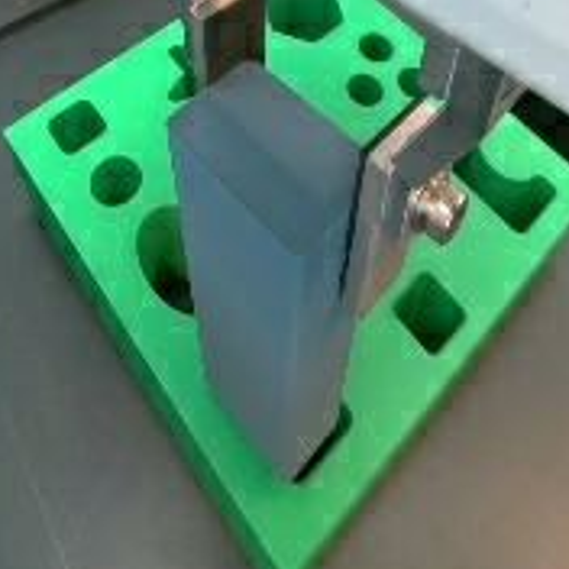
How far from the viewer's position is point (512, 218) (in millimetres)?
296

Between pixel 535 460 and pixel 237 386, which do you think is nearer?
pixel 237 386

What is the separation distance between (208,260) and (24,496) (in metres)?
0.159

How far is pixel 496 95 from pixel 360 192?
1.22 inches

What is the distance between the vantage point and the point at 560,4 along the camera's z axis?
0.063 meters

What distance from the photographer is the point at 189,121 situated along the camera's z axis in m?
0.130

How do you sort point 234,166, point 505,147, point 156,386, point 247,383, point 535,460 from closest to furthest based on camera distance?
point 234,166
point 247,383
point 156,386
point 535,460
point 505,147

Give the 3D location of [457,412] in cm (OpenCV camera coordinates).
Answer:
(9.1, 5.1, 27.0)

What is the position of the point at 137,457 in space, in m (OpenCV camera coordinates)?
(-0.073, 0.065, 0.247)

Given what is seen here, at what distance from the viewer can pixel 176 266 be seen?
286mm

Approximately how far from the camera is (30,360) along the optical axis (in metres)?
0.265

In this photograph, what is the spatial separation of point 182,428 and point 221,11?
136 mm

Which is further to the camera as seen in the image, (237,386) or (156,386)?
(156,386)

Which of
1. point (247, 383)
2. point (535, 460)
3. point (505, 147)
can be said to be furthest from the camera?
point (505, 147)

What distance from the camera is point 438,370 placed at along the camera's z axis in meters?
0.225

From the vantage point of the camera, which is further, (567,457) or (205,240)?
(567,457)

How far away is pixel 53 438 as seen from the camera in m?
0.247

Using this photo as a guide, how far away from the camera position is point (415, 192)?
107 mm

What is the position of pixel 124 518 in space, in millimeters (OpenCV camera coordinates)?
(-76, 83, 233)

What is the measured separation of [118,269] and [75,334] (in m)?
0.060

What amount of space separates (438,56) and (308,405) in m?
0.089

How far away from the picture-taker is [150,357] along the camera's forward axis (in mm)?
217

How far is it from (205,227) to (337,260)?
0.037 metres
